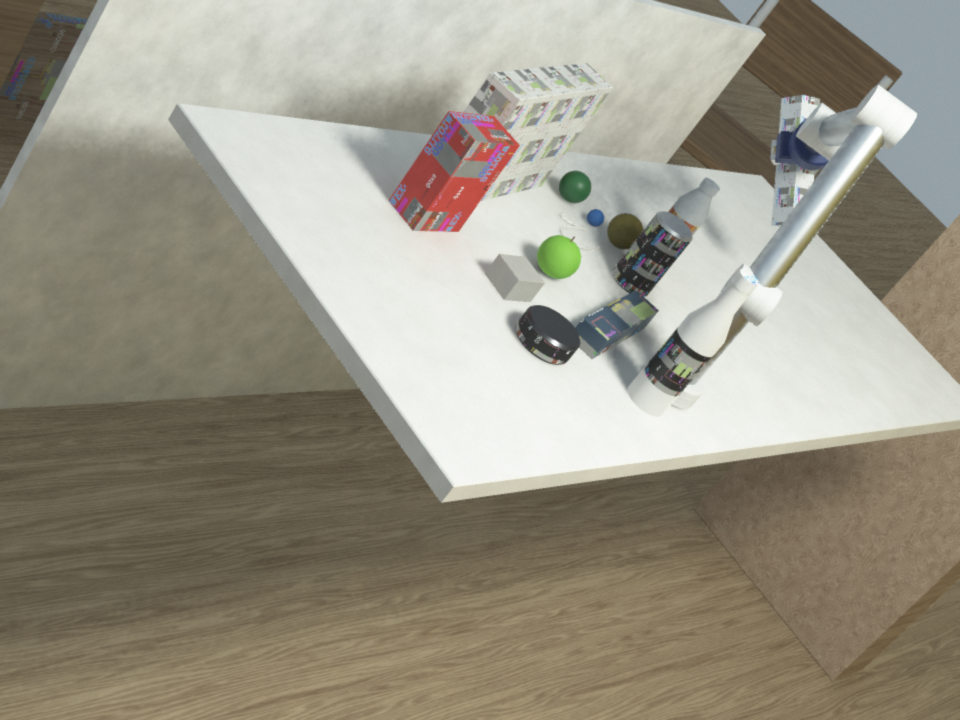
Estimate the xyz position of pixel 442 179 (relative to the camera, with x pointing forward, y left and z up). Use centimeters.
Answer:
(208.9, 5.0, 23.9)

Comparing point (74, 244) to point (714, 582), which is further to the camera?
point (714, 582)

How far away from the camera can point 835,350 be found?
105.07 inches

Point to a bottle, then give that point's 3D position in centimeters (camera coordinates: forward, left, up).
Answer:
[689, 348], at (206.1, -27.4, 1.5)

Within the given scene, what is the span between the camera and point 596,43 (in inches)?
111.17

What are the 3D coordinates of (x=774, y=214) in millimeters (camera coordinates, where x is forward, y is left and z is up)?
(2553, -476, 235)

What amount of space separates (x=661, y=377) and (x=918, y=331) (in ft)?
4.571

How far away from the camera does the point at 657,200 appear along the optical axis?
2.721 m

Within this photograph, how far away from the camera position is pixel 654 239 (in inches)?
91.48

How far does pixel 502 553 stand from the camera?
10.236 feet

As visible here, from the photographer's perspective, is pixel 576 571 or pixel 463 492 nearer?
pixel 463 492

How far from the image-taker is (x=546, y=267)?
2234mm

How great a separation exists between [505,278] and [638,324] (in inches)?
8.93

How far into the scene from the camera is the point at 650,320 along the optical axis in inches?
90.33

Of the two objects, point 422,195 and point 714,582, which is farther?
point 714,582

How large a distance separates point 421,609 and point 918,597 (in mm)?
1131

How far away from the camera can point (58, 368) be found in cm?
263.1

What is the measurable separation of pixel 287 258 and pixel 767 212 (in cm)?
135.4
